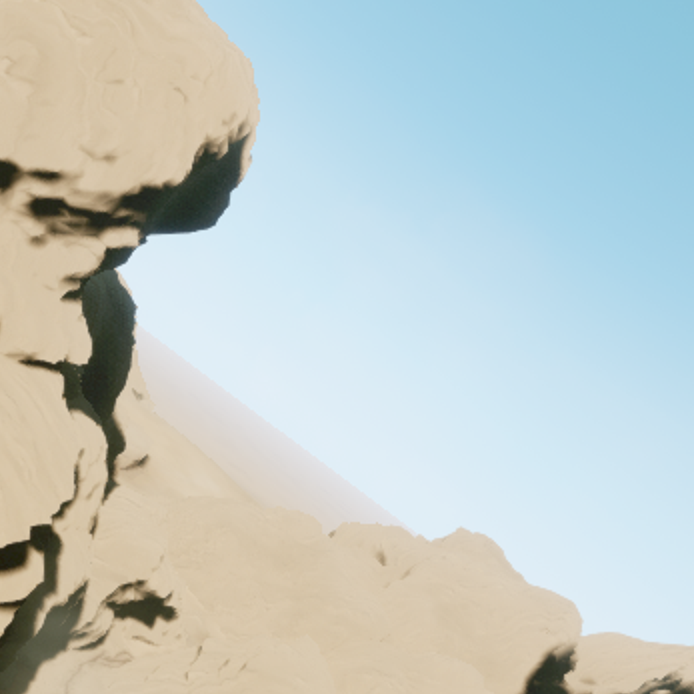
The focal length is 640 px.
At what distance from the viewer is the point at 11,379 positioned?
101ft

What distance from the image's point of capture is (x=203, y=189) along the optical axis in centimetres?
4387

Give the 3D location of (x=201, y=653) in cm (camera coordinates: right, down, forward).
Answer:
(-1258, 2646, 5044)

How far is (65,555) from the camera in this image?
1484 inches

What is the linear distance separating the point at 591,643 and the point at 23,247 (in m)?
79.1

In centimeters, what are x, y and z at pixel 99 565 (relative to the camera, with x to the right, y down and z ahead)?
(-2088, 1826, 4891)

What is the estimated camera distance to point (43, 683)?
41692mm

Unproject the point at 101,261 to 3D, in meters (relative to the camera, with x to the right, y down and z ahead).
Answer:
(-13.98, -4.70, 35.50)

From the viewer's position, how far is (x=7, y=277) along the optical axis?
104 feet

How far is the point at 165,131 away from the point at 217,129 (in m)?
4.23

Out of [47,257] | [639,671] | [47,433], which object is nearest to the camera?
[47,433]

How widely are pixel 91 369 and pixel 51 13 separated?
120 ft

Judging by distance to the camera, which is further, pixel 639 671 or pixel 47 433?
pixel 639 671

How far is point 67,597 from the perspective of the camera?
37.9 metres

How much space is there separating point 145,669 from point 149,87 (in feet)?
144

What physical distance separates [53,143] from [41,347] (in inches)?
392

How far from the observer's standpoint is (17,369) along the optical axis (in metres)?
31.6

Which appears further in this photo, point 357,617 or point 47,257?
point 357,617

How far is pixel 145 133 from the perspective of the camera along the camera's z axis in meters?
34.4

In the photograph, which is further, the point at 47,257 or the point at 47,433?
the point at 47,257

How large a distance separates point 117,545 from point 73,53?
36135mm

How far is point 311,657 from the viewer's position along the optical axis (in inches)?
2048

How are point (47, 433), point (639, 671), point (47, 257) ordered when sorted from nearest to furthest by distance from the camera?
point (47, 433) < point (47, 257) < point (639, 671)
